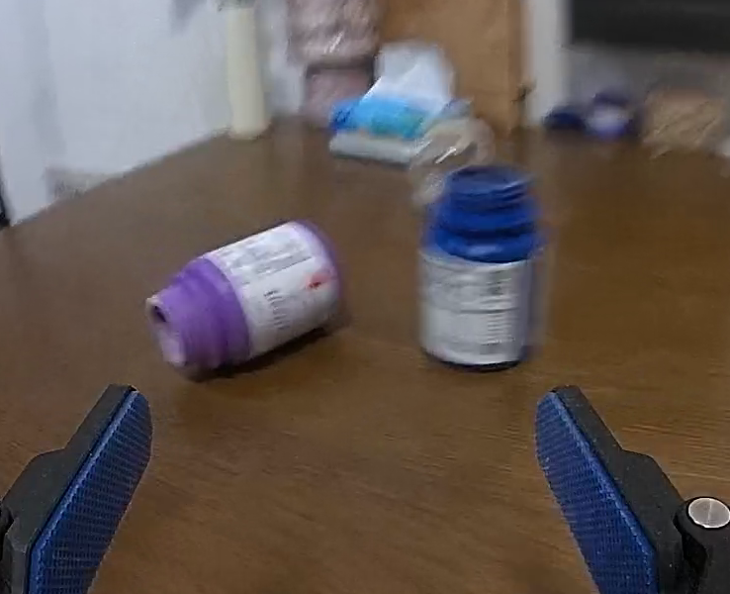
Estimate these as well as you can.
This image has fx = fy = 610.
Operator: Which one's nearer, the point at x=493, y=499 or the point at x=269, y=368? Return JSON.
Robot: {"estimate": "point at x=493, y=499"}
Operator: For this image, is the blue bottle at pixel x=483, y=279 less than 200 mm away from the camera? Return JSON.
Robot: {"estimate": false}
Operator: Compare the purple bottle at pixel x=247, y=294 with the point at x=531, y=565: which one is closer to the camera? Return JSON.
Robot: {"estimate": "point at x=531, y=565"}
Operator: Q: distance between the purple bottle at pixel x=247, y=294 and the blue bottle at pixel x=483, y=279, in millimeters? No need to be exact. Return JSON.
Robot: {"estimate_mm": 119}
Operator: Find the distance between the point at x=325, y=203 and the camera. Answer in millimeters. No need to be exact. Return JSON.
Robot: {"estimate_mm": 569}
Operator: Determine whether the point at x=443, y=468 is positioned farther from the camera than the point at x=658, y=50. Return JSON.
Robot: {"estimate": false}
